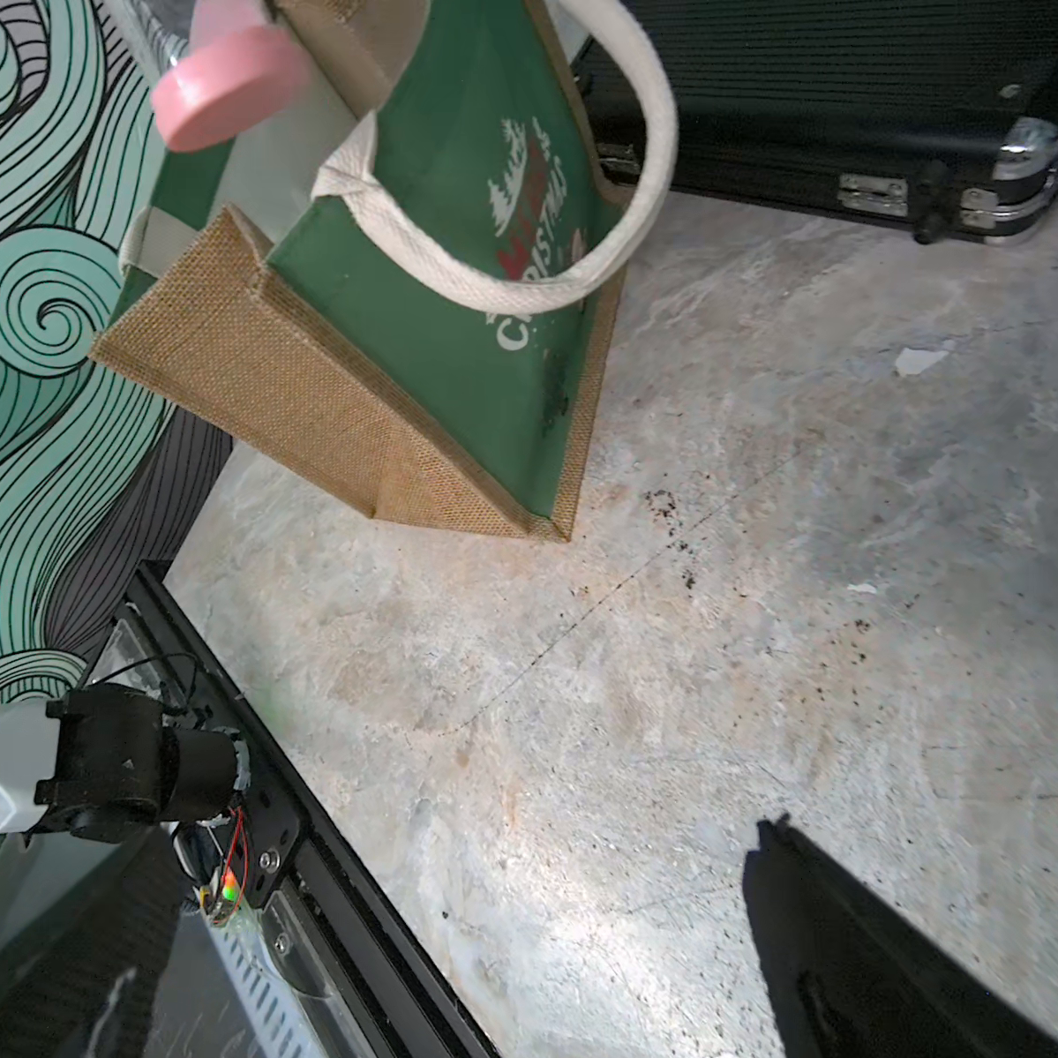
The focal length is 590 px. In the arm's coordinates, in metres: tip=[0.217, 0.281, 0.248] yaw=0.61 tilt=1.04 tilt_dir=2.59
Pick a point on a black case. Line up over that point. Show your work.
Black case: pixel (922, 116)
Spot straight below the gripper: (744, 846)
Offset right in the image ~ 0.143 m
Offset up in the image ~ 0.283 m
Image right, in the arm's axes = (cos(yaw), sin(yaw)) = (cos(0.61), sin(0.61)) = (0.820, 0.573)
Image up, in the arm's axes = (-sin(yaw), cos(yaw)) = (-0.573, 0.820)
Move = offset right * image right + offset up * image up = 0.143 * (0.820, 0.573) + 0.283 * (-0.573, 0.820) = (-0.045, 0.314) m
New position = tip + move = (0.217, 0.281) + (-0.045, 0.314) = (0.172, 0.595) m
Distance to move = sqrt((-0.045)**2 + 0.314**2) = 0.317 m
Lined up already (within 0.02 m)? 0.317 >= 0.02, so no
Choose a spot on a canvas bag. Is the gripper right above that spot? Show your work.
Canvas bag: pixel (423, 402)
Spot straight below the gripper: (744, 846)
Offset right in the image ~ -0.084 m
Offset up in the image ~ 0.178 m
Image right, in the arm's axes = (cos(yaw), sin(yaw)) = (cos(0.61), sin(0.61)) = (0.820, 0.573)
Image up, in the arm's axes = (-sin(yaw), cos(yaw)) = (-0.573, 0.820)
Move = offset right * image right + offset up * image up = -0.084 * (0.820, 0.573) + 0.178 * (-0.573, 0.820) = (-0.171, 0.098) m
New position = tip + move = (0.217, 0.281) + (-0.171, 0.098) = (0.046, 0.379) m
Distance to move = sqrt((-0.171)**2 + 0.098**2) = 0.197 m
Lined up (within 0.02 m)? 0.197 >= 0.02, so no
